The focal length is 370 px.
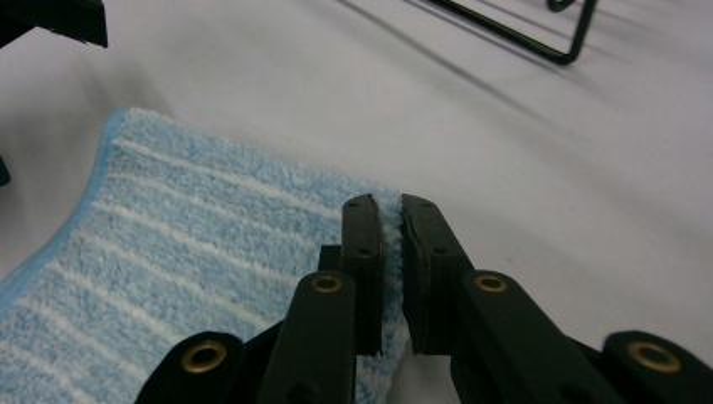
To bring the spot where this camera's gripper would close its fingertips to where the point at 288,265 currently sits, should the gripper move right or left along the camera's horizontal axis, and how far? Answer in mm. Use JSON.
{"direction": "left", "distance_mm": 27}

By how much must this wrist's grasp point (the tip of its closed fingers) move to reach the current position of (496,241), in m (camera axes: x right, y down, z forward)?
(0.038, 0.007, 0.008)

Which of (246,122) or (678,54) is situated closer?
(678,54)

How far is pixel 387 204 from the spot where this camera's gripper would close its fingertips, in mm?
6

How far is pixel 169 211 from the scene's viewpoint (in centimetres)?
12.3

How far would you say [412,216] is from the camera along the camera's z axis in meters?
0.09

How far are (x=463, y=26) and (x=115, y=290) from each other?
6.90 inches

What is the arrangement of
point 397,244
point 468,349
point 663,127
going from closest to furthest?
1. point 468,349
2. point 397,244
3. point 663,127

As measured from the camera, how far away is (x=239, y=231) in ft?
0.36

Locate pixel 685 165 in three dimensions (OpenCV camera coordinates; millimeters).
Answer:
(106, -11, 117)

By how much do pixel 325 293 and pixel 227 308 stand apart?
0.05m

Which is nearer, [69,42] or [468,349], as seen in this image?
[468,349]

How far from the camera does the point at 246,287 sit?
0.10 m

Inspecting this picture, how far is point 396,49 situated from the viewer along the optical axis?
0.17m

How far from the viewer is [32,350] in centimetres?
10.2

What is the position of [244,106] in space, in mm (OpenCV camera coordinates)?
(-56, -48, 184)

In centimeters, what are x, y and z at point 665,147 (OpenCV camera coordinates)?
(10.3, -1.8, 12.1)

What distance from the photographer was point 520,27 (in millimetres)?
162

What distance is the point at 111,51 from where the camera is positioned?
24.5 centimetres

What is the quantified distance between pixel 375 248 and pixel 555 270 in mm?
69

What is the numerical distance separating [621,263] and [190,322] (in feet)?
0.41

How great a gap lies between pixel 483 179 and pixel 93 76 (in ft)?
0.82

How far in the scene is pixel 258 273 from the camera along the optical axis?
0.10 m

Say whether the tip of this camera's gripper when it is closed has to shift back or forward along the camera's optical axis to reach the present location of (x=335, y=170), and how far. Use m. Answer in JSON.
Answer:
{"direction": "forward", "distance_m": 0.039}

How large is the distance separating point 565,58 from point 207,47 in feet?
0.62

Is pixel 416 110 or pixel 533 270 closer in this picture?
pixel 533 270

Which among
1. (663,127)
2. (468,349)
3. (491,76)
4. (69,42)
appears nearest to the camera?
(468,349)
